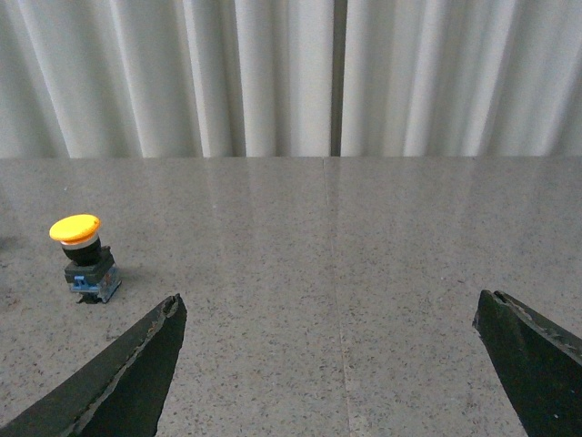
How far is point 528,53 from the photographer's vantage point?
0.599 meters

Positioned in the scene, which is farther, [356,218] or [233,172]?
[233,172]

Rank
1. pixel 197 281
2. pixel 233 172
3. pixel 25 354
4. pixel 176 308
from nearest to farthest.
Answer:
1. pixel 176 308
2. pixel 25 354
3. pixel 197 281
4. pixel 233 172

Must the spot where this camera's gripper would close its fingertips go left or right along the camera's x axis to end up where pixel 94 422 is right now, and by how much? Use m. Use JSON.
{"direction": "left", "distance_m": 0.042}

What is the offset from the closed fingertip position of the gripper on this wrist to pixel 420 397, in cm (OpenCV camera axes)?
(8.3, 10.1, 15.3)

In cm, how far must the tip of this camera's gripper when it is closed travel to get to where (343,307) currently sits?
23.9

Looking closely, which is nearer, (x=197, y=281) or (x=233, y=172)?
(x=197, y=281)

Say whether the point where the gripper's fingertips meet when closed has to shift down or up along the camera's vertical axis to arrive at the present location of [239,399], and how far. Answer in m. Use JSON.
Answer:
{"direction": "down", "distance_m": 0.102}

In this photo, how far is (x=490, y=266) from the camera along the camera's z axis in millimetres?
381

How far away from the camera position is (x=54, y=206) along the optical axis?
505 millimetres

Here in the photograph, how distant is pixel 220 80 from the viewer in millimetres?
638

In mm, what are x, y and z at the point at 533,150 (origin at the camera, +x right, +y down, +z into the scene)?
(453, -135, 672)

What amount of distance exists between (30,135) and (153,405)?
782mm

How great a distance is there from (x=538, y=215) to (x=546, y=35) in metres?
0.326

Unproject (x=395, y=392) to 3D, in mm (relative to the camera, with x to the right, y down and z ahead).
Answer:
(74, 121, 256)

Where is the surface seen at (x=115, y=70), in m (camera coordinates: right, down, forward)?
(-0.306, -0.265, 0.625)

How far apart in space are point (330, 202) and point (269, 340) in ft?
0.836

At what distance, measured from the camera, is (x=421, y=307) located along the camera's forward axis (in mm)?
329

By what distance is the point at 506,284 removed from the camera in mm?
355

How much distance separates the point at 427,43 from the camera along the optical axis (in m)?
0.577

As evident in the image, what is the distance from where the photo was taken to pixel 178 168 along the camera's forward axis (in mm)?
616

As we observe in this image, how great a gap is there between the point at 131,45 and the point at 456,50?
537 millimetres

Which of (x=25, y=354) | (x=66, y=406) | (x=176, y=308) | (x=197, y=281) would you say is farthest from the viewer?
(x=197, y=281)

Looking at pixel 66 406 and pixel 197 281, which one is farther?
pixel 197 281

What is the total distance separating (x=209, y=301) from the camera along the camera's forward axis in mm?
337

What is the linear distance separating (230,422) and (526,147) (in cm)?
70.5

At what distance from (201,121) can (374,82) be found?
0.313m
